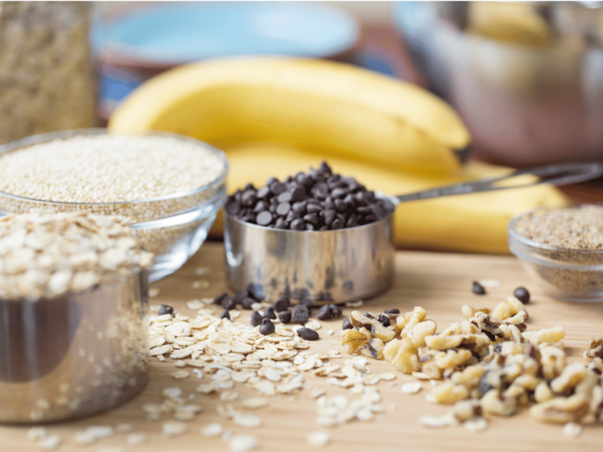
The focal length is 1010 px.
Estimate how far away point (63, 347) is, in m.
0.301
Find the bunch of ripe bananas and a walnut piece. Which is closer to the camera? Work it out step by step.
Bunch of ripe bananas: at (337, 134), depth ~ 47.2 cm
Walnut piece: at (561, 409), depth ~ 30.5 cm
Comparison: 30.5 < 47.2
Closer to the camera: walnut piece
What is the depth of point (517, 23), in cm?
44.5
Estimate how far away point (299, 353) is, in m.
0.347
